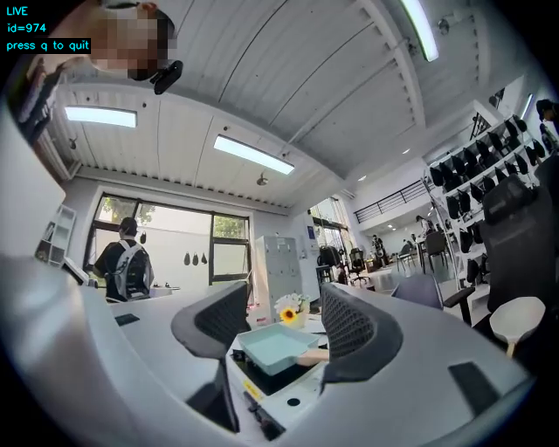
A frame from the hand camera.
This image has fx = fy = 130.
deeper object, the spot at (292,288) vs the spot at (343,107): The spot at (292,288).
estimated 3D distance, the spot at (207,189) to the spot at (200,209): 0.6 metres.
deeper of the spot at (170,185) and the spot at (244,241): The spot at (244,241).
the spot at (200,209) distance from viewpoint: 2.9 metres.
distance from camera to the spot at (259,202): 3.5 metres.
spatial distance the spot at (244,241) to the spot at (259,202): 1.1 metres.
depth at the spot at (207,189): 2.7 metres.
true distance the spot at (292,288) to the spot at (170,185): 3.3 metres.
